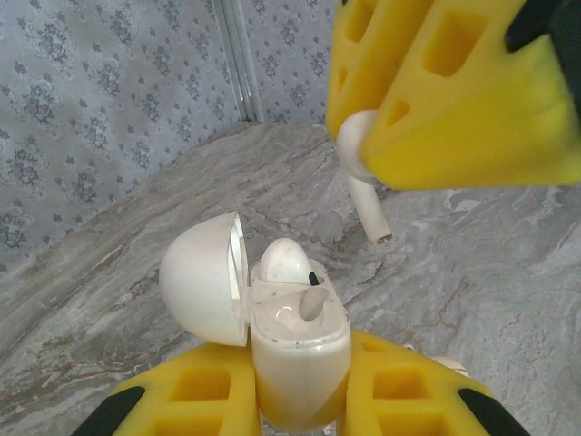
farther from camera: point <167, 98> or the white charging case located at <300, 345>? Point <167, 98>
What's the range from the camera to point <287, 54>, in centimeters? 75.1 centimeters
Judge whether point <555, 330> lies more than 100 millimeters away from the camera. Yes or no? Yes
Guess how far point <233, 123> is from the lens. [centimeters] 79.2 centimeters
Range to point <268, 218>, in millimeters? 464 millimeters
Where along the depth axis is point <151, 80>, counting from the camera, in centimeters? 62.6 centimeters
